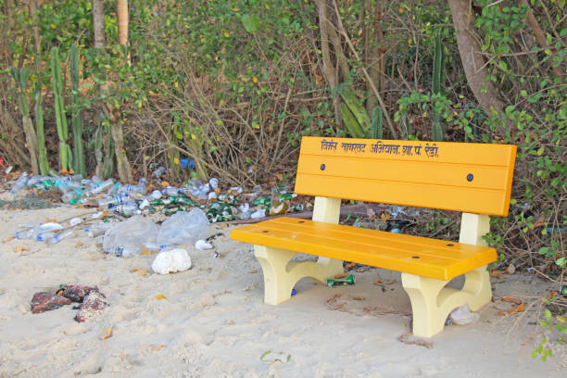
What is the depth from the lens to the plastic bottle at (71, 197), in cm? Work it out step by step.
Opposite edges: (62, 195), (83, 195)
Real span across the line of sight: about 22.7 cm
Span in pixels = 83 - 62 = 21 px
Focal length: about 590 px
Depth = focal length * real span / span in pixels = 590 * 22.7 / 21 = 637.8 cm
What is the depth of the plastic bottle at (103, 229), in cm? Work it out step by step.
Opposite edges: (87, 230), (116, 223)
Real span across the line of sight: about 24.8 cm
Span in pixels = sqrt((116 - 87)^2 + (230 - 223)^2) = 30 px
Depth = focal length * real span / span in pixels = 590 * 24.8 / 30 = 487.7 cm
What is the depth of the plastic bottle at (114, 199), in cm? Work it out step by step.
Opposite edges: (98, 204), (130, 196)
Real span across the line of sight: about 33.5 cm
Span in pixels = sqrt((130 - 98)^2 + (204 - 196)^2) = 33 px
Depth = focal length * real span / span in pixels = 590 * 33.5 / 33 = 598.9 cm
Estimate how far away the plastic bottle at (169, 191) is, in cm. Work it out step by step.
Opposite edges: (162, 190), (177, 194)
Real span across the line of sight: about 17.4 cm
Span in pixels = sqrt((177 - 162)^2 + (194 - 190)^2) = 16 px
Depth = focal length * real span / span in pixels = 590 * 17.4 / 16 = 641.6 cm
